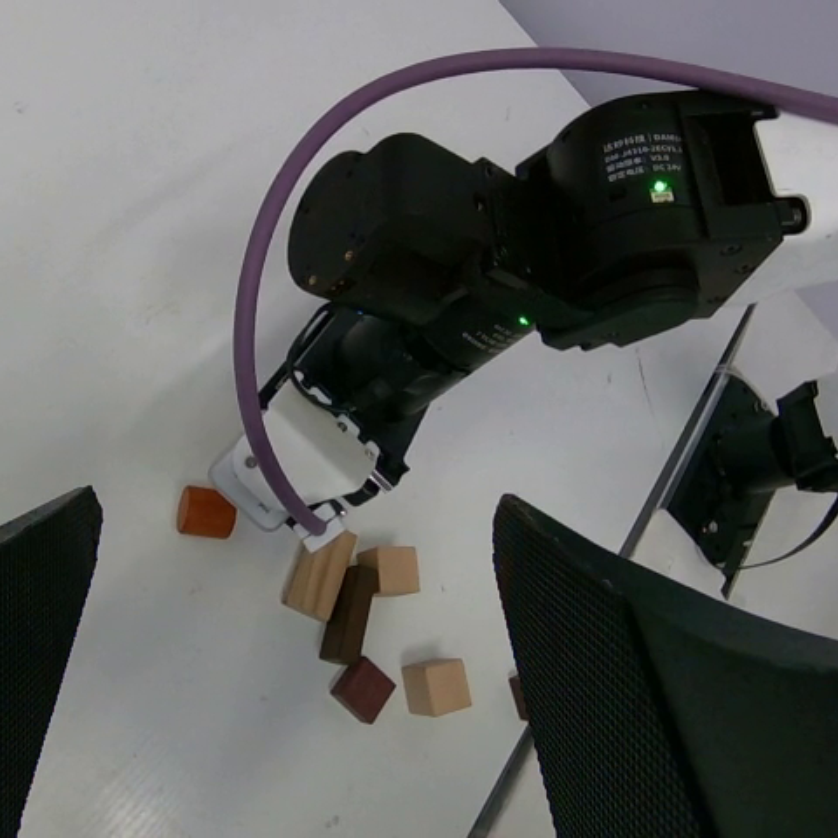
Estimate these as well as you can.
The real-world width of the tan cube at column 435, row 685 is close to four centimetres.
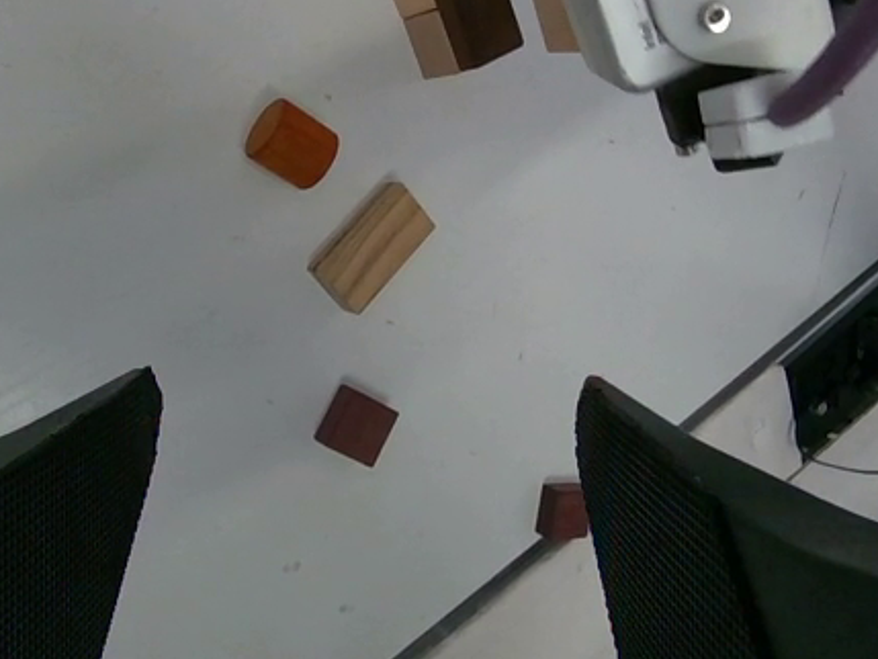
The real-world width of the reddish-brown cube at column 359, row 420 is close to three centimetres.
